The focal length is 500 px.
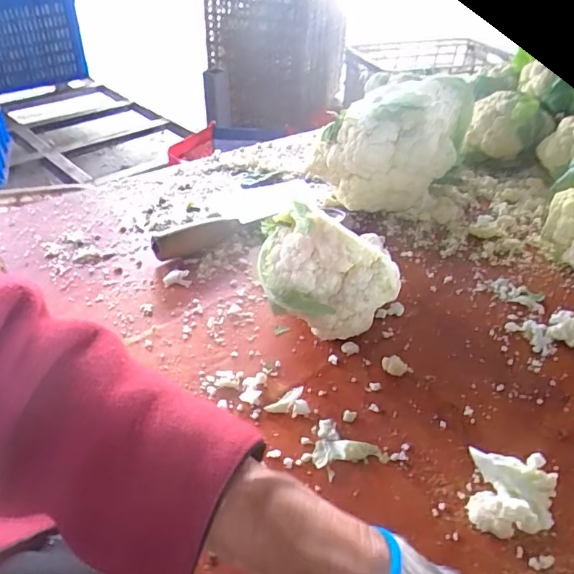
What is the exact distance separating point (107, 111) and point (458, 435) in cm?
152.5

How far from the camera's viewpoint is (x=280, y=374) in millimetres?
400

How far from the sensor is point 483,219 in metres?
0.58

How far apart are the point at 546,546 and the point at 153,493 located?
0.772ft

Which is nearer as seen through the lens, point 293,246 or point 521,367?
point 293,246

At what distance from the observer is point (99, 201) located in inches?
24.79

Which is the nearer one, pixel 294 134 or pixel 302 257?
pixel 302 257

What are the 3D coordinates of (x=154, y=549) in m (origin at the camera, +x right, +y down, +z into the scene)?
(-0.059, 0.116, 0.222)

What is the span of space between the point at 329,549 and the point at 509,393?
24.7 cm

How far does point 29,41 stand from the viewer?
1.57 m

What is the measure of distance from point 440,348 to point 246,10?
4.838 ft

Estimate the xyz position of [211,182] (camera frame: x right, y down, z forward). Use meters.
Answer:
(-0.101, -0.141, 0.676)

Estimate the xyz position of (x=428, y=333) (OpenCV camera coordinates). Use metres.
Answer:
(0.125, 0.041, 0.444)

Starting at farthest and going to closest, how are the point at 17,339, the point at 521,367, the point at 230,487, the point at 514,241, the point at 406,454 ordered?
the point at 514,241 > the point at 521,367 > the point at 406,454 > the point at 17,339 > the point at 230,487

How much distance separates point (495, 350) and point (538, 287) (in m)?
0.11

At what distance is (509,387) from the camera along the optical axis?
0.39 meters

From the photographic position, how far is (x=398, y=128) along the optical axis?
0.50 m

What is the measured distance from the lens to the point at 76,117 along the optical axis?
1613mm

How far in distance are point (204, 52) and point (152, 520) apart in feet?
5.78

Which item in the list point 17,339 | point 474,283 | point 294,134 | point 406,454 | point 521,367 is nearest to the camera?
point 17,339

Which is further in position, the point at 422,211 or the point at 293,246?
the point at 422,211

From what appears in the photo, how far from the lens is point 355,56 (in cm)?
166.6

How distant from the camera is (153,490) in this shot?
0.22 meters
